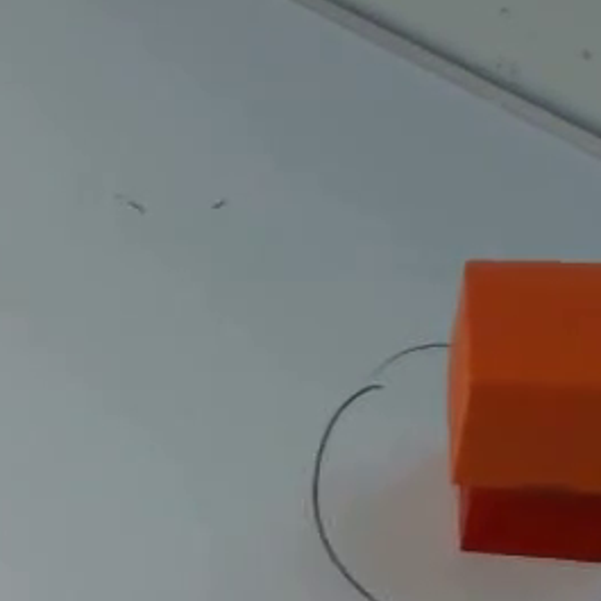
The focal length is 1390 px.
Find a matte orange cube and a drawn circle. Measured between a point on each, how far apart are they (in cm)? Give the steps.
Matte orange cube: at (549, 368), depth ≈ 39.0 cm
Drawn circle: at (384, 500), depth ≈ 49.0 cm
Difference in the image plane ≈ 5.1 cm
Depth difference = 49.0 - 39.0 = 10.0 cm
Straight-line distance = √(difference in the image plane² + depth difference²) = √(5.1² + 10.0²) = 11.2 cm
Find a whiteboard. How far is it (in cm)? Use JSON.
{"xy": [5, 234], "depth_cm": 59.7}
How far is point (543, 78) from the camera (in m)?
0.66
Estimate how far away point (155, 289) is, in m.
0.57
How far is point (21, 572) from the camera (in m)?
0.48
